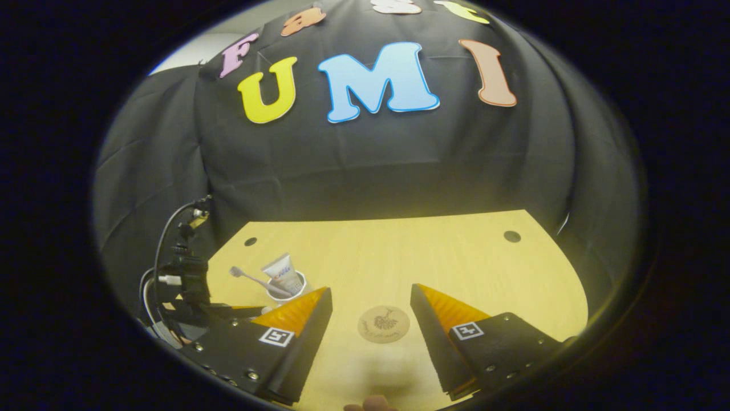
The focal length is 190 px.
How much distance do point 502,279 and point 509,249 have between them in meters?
0.115

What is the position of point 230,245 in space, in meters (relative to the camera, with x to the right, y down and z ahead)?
(-0.527, 0.154, 0.554)

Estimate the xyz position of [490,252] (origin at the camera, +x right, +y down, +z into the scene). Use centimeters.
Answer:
(30.4, 11.5, 36.1)

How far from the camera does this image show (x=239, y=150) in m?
0.632

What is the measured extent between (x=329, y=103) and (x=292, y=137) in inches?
7.75

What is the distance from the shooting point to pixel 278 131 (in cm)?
58.3

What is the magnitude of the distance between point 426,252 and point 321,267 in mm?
260

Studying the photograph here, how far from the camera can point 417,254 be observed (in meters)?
0.418

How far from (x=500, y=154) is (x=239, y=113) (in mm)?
1025

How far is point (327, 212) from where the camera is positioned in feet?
2.325

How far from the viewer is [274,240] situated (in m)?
0.562

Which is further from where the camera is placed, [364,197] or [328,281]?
[364,197]

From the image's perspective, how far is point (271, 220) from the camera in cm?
77.9

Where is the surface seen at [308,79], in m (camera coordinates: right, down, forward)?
(-0.202, -0.528, 0.462)

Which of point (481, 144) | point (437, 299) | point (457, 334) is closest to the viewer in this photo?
point (457, 334)

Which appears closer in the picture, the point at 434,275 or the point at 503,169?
the point at 434,275

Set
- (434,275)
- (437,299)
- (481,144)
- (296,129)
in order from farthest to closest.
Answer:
(296,129) > (481,144) > (434,275) > (437,299)

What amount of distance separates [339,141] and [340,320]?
567mm

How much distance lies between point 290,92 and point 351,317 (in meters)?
0.793

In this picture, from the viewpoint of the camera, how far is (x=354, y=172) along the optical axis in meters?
0.601

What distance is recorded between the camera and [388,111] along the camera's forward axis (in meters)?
0.467

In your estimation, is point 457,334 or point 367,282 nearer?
point 457,334

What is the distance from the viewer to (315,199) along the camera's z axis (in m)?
0.691
